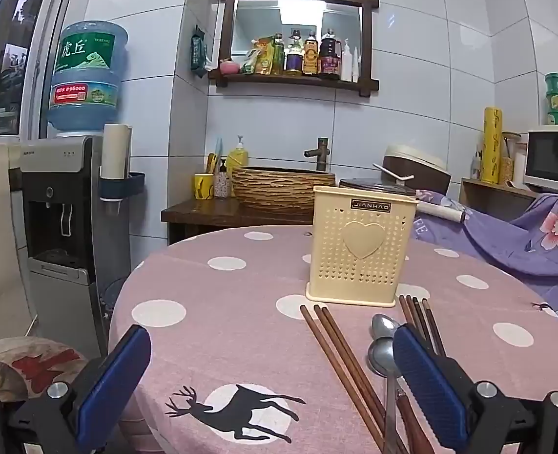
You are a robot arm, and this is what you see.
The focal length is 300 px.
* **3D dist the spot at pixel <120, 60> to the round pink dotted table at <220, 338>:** 1.007m
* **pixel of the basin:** <279, 186>
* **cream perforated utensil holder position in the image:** <360, 250>
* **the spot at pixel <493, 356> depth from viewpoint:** 0.274m
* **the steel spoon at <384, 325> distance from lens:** 0.314m
